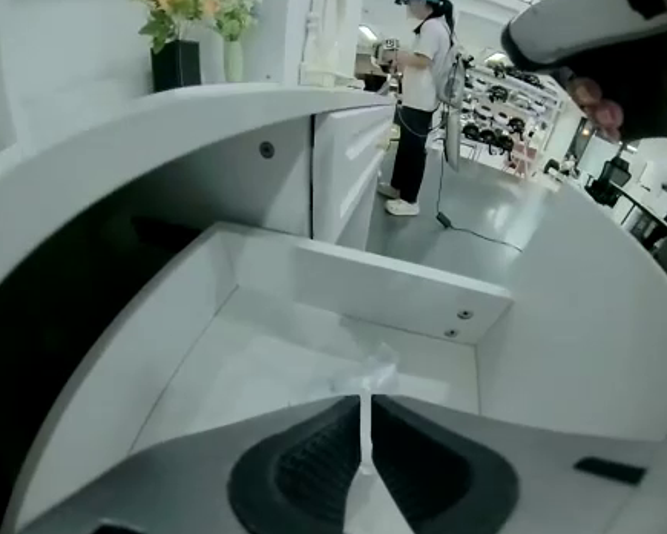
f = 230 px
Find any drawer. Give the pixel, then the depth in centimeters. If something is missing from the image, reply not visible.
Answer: [250, 344], 22.7 cm
